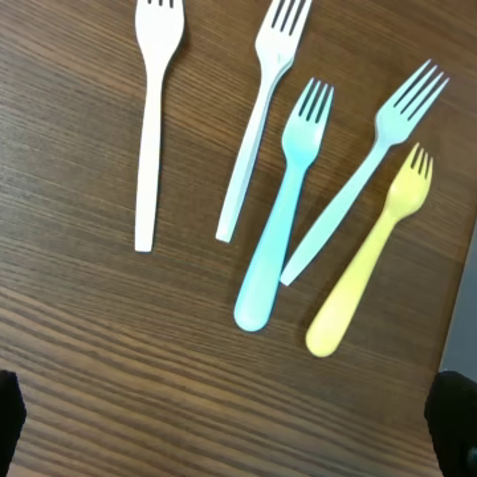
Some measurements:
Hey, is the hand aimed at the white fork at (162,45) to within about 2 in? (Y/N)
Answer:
N
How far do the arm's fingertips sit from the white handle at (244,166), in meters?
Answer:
0.184 m
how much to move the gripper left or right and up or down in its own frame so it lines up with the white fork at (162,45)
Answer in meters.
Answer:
0.038 m left and 0.064 m up
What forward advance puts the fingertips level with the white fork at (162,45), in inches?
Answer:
7.9 in
